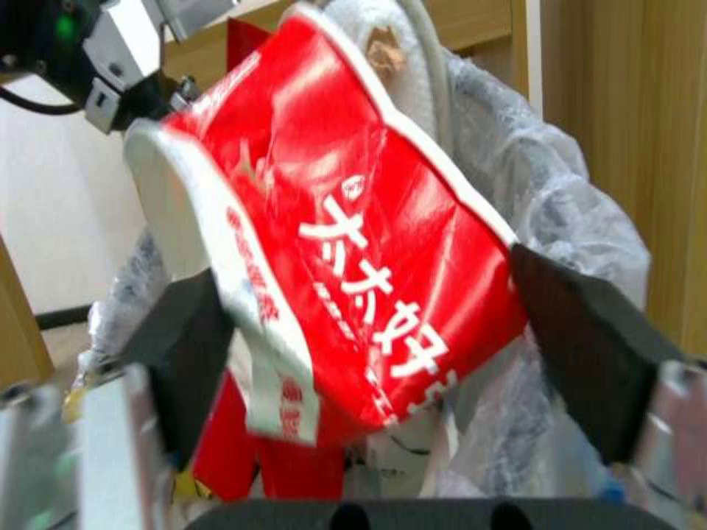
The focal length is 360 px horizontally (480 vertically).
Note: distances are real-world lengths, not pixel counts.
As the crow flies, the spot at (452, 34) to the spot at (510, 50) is 7.0 centimetres.
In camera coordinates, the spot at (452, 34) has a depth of 42.6 centimetres.
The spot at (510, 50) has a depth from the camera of 42.3 centimetres.
